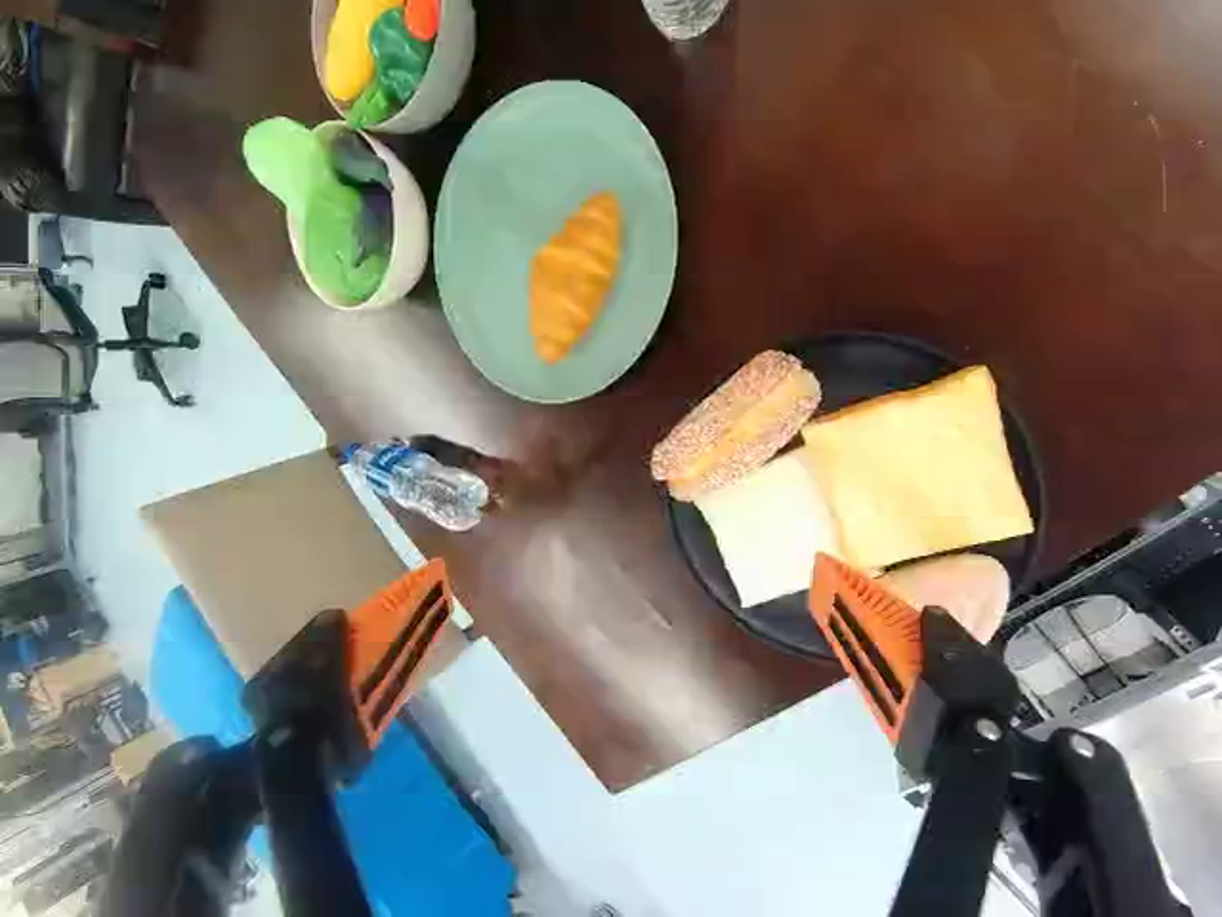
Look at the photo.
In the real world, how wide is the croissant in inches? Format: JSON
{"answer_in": 2.7}

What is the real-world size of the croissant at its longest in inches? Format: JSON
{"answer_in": 5.4}

